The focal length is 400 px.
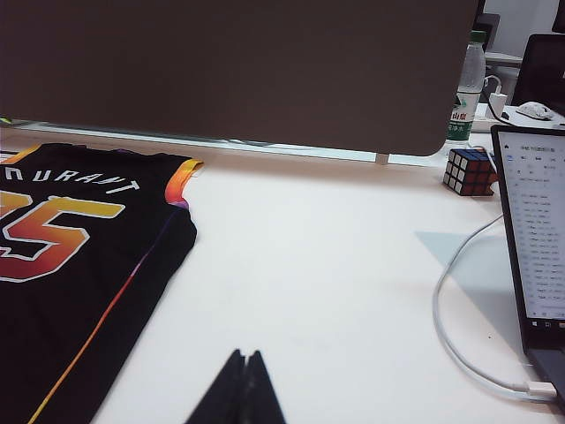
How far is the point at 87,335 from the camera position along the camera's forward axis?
0.308 m

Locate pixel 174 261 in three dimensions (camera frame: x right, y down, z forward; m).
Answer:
(-0.115, 0.051, 0.410)

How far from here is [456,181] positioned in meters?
0.625

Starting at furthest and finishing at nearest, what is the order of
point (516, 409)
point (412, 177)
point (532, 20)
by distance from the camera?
point (532, 20) > point (412, 177) > point (516, 409)

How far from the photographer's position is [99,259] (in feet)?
1.293

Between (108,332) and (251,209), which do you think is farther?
(251,209)

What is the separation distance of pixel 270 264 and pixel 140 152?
0.389 meters

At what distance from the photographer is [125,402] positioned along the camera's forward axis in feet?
0.880

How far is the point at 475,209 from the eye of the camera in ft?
1.915

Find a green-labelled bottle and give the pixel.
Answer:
[463, 97]

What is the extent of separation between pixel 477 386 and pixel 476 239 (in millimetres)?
243

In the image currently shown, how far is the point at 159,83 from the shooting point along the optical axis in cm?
66.1

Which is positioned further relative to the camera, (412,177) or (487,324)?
(412,177)

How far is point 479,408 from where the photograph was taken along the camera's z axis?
282 millimetres

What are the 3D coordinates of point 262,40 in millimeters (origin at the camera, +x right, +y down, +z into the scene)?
(-38, -257, 608)

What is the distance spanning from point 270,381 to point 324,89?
475 mm

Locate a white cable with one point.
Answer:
(436, 309)

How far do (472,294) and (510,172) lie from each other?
0.126 m

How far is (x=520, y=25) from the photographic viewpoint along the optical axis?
8.653 ft
